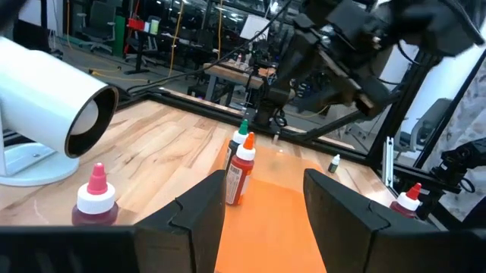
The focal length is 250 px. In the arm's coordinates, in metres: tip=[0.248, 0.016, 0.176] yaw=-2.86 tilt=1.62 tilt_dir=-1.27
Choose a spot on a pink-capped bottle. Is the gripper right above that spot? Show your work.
Pink-capped bottle: pixel (95, 201)
Going straight down, the gripper lands: below the picture
Offset right in the picture: about -0.112 m
Offset up in the picture: about 0.075 m
Picture right, in the arm's axes = (cos(yaw), sin(yaw)) = (cos(-2.86), sin(-2.86)) = (-0.961, -0.278)
Picture up, in the arm's axes = (-sin(yaw), cos(yaw)) = (0.278, -0.961)
Move = offset right * picture right + offset up * picture up = -0.112 * (-0.961, -0.278) + 0.075 * (0.278, -0.961) = (0.128, -0.041) m
Target = tip + move = (0.248, 0.016) + (0.128, -0.041) = (0.376, -0.025) m
Length of the move = sqrt(0.128^2 + (-0.041)^2) = 0.134 m
Lined up (within 0.02 m)? 0.134 >= 0.02, so no
